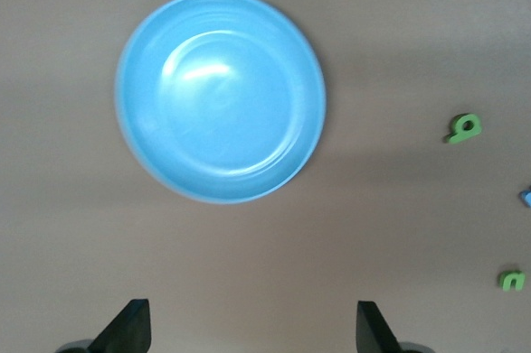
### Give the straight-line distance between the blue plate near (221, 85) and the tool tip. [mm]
250 mm

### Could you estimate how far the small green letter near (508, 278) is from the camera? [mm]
413 mm

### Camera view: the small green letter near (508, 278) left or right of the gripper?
right

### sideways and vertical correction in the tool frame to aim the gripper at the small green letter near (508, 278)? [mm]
288 mm to the right, 67 mm down

